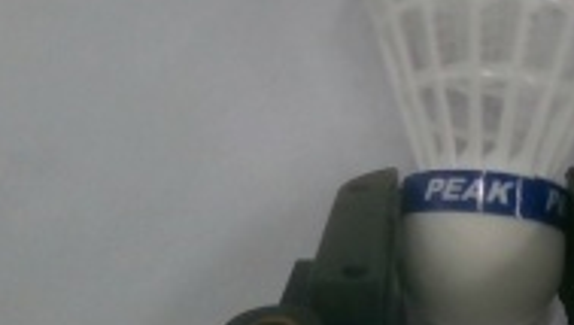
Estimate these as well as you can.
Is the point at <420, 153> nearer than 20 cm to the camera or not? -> yep
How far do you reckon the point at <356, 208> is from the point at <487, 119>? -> ~2.1 cm
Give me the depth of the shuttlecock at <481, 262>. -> ~7.9 cm
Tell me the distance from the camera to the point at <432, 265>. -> ~8.1 cm
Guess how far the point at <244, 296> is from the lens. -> ~10.9 cm
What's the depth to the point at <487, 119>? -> ~8.4 cm
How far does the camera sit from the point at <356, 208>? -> ~8.6 cm
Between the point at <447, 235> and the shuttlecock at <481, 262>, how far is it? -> ~0.5 cm
